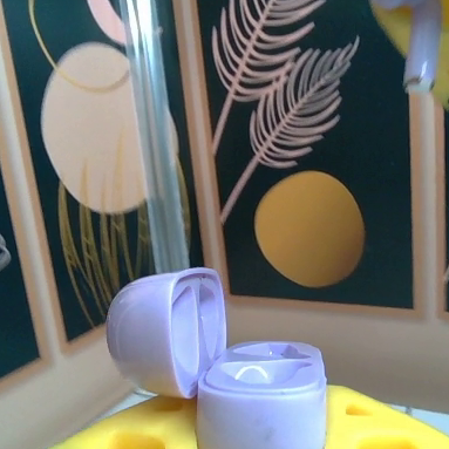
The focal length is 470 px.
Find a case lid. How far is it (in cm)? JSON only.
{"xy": [168, 317], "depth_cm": 7.2}
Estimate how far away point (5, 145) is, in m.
0.558
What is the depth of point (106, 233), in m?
0.709
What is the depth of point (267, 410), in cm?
6.4
